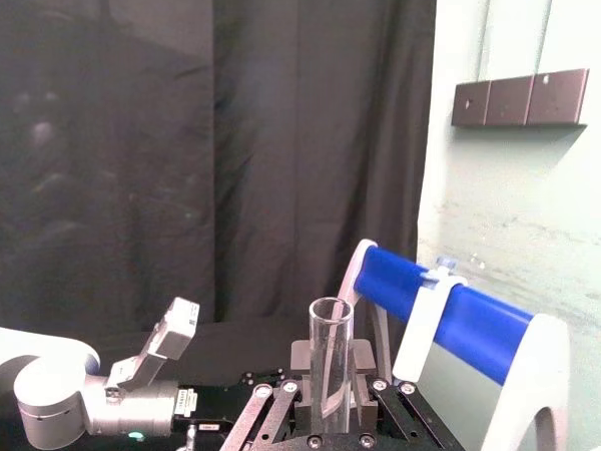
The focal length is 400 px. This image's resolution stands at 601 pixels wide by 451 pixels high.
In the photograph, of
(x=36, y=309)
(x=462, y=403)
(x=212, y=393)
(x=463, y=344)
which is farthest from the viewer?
(x=462, y=403)

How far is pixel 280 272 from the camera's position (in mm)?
934

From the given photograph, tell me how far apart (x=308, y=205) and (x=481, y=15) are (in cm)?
53.9

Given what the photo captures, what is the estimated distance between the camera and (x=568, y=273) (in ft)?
2.281

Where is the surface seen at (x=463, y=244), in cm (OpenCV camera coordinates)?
(37.0, 4.2, 89.4)

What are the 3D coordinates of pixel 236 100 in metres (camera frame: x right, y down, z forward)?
(-0.129, -0.253, 0.803)

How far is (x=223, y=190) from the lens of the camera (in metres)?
0.836

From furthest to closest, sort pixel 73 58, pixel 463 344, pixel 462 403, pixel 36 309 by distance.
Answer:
pixel 462 403 → pixel 36 309 → pixel 73 58 → pixel 463 344

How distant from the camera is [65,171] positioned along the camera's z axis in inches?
27.43

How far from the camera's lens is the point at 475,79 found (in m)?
0.842

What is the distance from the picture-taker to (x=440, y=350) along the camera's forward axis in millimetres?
965

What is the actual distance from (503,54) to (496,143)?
0.572 feet

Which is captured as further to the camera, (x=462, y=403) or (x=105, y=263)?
(x=462, y=403)

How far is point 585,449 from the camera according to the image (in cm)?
67.7

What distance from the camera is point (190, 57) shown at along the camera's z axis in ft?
2.386

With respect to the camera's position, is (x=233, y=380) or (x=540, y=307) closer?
(x=233, y=380)

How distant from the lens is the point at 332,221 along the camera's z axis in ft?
3.059

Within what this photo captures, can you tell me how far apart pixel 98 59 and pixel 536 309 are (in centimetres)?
91.5

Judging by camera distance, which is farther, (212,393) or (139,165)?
(139,165)

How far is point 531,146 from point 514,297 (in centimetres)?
29.6

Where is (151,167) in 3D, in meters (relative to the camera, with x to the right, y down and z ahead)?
(-0.283, -0.109, 0.750)

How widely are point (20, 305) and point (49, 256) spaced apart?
106 millimetres

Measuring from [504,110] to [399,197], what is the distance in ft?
0.937
